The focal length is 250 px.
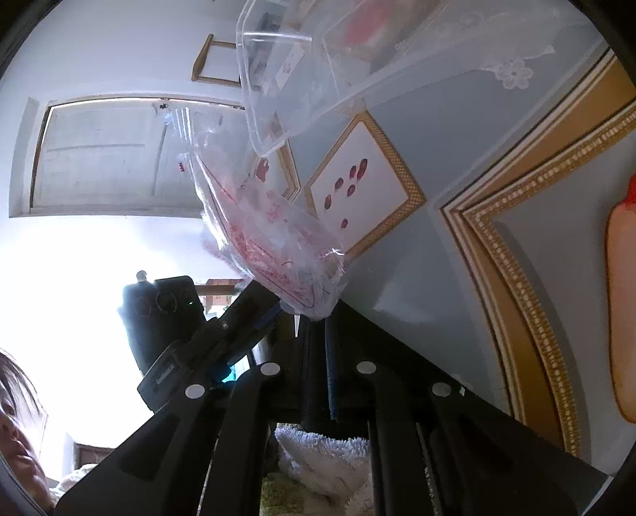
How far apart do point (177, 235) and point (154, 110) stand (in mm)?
946

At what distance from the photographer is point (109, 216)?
1.130 metres

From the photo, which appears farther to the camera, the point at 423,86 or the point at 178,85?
the point at 178,85

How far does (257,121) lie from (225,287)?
20.28 inches

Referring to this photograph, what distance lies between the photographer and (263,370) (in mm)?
75

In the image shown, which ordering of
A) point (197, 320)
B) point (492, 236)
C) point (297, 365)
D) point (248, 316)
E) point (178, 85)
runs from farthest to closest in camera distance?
point (178, 85)
point (197, 320)
point (248, 316)
point (297, 365)
point (492, 236)

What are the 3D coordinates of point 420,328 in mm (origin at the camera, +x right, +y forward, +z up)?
(34, 72, -21)

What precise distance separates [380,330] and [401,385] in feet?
0.091

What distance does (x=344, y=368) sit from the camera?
0.252 ft

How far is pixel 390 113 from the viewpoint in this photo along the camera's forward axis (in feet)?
0.269

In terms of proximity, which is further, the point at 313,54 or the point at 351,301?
the point at 313,54

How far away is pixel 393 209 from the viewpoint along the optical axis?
83 millimetres

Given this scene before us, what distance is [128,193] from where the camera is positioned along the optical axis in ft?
4.212

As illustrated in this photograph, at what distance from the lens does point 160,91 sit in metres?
1.079

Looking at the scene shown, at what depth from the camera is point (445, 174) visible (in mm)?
64

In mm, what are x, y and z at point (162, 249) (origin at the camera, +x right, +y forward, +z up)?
(-1023, 1410, 91)

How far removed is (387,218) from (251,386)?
7.3cm

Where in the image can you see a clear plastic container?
[318,66]
